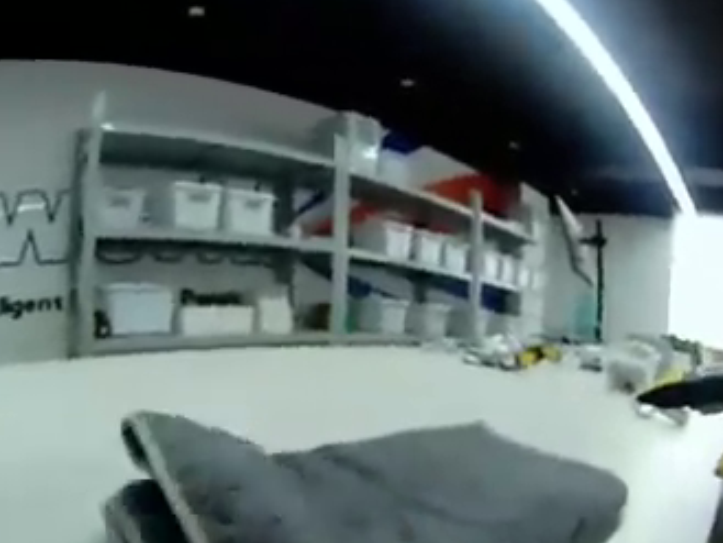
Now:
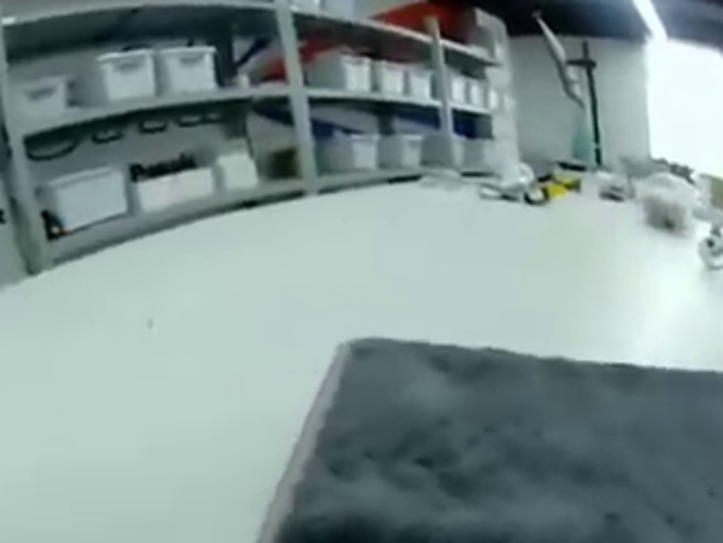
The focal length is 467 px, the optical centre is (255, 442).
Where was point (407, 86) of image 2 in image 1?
[443, 257]
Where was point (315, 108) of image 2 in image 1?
[355, 268]
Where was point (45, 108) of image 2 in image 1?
[120, 216]
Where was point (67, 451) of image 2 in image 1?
[83, 442]
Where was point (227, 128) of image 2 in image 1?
[274, 274]
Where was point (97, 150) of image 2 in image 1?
[156, 267]
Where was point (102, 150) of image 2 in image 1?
[160, 268]
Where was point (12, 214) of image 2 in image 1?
[69, 304]
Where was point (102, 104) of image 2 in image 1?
[168, 226]
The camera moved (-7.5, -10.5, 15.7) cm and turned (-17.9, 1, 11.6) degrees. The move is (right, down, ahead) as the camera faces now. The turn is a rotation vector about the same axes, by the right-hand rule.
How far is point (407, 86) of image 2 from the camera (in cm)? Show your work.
In image 1: (443, 257)
Lens distortion: too large to triangulate
Depth: about 245.5 cm
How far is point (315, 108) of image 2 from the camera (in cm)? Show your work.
In image 1: (355, 268)
Lens distortion: too large to triangulate
Depth: about 281.5 cm
